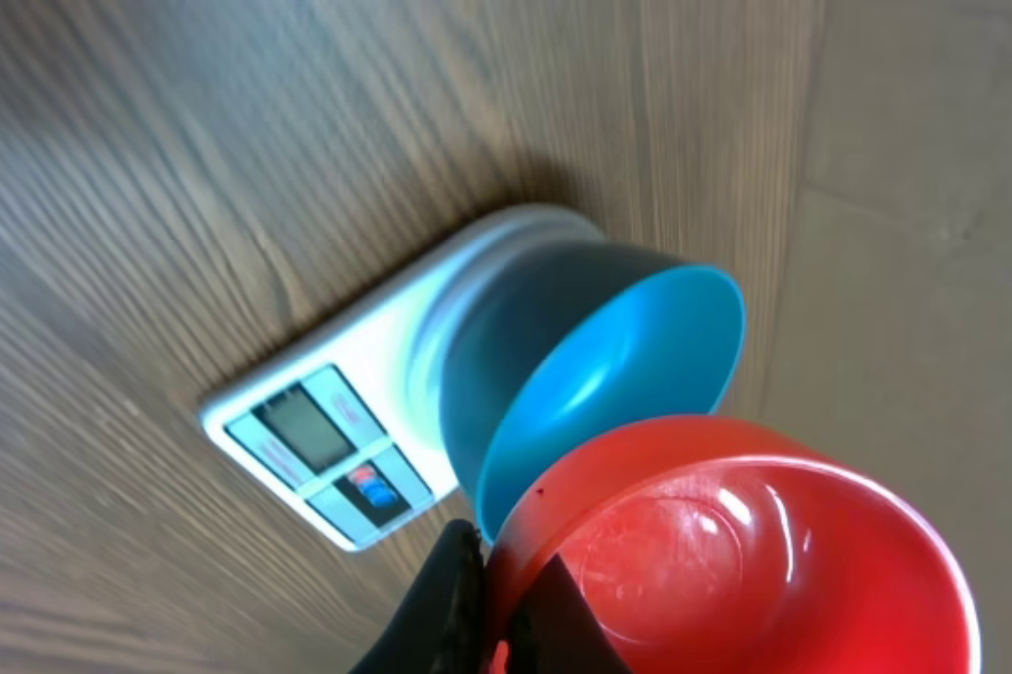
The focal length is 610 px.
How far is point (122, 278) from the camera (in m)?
0.220
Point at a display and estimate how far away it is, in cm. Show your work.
Pixel: (289, 412)
Edges: (287, 445), (322, 414)
Size in the image = √((322 - 287)² + (445 - 414)²) = 47 px
Physical size ≈ 2.2 cm
Depth = focal length · physical size / size in the image = 610 · 2.2 / 47 = 28.6 cm
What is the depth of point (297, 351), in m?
0.267
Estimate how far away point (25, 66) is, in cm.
17.5
